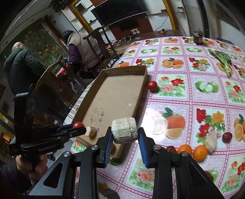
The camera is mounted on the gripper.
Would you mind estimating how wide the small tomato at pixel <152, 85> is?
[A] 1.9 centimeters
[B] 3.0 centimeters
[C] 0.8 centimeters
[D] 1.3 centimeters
B
